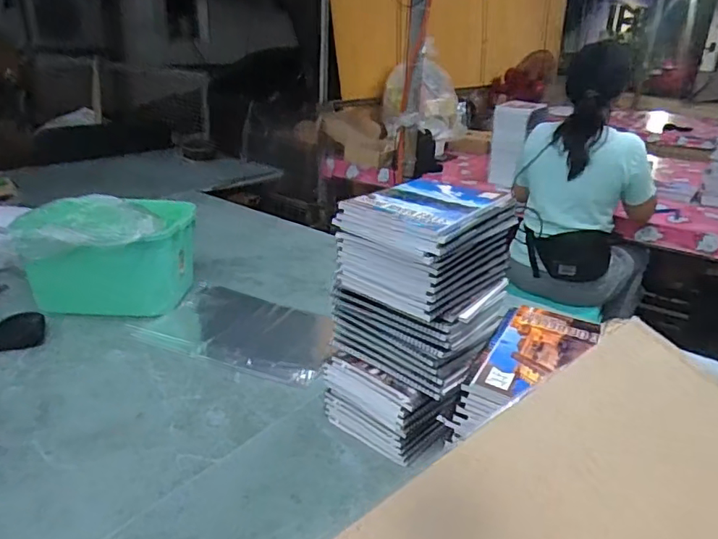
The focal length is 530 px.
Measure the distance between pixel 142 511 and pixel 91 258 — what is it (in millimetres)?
592

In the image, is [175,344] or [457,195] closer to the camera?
[457,195]

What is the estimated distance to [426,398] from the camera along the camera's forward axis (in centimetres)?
71.5

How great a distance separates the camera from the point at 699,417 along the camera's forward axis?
350mm

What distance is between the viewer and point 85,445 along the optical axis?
2.588ft

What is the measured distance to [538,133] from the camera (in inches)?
76.32

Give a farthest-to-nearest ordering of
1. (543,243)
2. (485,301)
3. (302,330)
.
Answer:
(543,243)
(302,330)
(485,301)

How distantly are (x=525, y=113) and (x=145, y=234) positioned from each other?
5.787 ft

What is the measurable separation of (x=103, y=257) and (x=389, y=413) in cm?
71.5

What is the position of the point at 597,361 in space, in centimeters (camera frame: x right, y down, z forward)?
(16.7, 6.4, 37.0)

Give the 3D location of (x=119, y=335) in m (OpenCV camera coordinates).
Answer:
(-0.504, 0.139, 1.114)

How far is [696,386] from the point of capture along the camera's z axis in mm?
370

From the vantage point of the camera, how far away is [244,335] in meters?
1.12

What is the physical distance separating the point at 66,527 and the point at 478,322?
0.60 metres

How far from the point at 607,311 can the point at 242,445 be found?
68.57 inches

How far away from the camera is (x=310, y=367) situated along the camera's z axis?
0.97 metres

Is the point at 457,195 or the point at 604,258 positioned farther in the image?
the point at 604,258

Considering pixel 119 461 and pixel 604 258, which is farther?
pixel 604 258

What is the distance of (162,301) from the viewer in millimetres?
1282

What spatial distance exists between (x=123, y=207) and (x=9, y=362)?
1.429 ft

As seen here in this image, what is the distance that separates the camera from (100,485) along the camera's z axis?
71.4 cm

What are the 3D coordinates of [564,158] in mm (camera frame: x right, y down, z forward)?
(683, -370, 1760)

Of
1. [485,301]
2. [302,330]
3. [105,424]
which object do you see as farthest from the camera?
[302,330]
